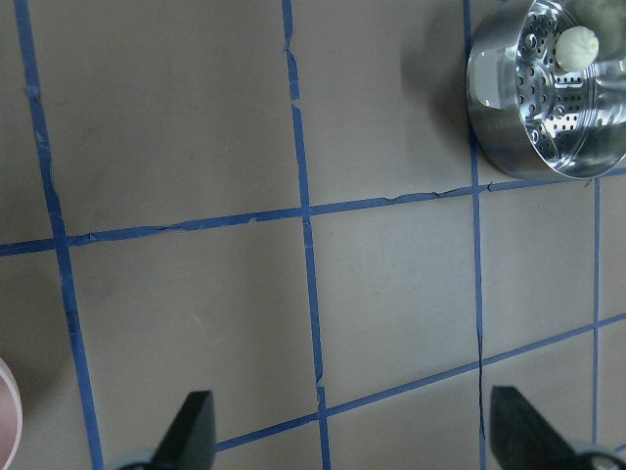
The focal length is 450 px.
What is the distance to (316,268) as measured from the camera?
50.2 centimetres

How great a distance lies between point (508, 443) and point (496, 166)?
0.51 m

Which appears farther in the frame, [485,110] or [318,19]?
[485,110]

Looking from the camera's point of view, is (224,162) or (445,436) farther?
(445,436)

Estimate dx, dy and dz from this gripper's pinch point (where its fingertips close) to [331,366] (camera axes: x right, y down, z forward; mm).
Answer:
(3, 96, 363)

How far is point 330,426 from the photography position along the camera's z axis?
20.90 inches

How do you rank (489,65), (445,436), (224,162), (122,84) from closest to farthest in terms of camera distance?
(122,84)
(224,162)
(489,65)
(445,436)

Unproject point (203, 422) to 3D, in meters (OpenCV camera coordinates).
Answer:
(-0.034, 0.056, 0.133)

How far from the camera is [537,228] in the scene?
631 mm

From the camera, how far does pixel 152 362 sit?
0.44 m

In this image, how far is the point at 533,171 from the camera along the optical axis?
1.791ft

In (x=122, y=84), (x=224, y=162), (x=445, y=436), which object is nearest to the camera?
(x=122, y=84)

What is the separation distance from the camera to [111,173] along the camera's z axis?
16.14 inches

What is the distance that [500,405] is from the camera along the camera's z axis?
13.7cm

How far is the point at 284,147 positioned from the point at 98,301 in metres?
0.23

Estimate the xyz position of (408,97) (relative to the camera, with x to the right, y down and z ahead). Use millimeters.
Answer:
(104, -156, 525)

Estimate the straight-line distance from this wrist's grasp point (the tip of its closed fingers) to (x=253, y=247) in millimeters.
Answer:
324

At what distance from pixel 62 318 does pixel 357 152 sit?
337 millimetres

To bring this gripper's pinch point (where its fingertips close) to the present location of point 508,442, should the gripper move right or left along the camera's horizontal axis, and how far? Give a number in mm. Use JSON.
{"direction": "right", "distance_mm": 45}

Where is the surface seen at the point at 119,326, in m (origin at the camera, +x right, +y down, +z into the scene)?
(-0.188, 0.089, 0.427)

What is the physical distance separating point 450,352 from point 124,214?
1.411ft

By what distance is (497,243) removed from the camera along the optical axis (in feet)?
1.98

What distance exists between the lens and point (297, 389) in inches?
20.03

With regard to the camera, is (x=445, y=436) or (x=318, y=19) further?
(x=445, y=436)

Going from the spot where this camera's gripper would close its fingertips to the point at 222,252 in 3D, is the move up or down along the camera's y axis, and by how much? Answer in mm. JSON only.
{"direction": "up", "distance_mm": 40}

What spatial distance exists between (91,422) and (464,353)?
1.462ft

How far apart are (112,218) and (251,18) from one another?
235mm
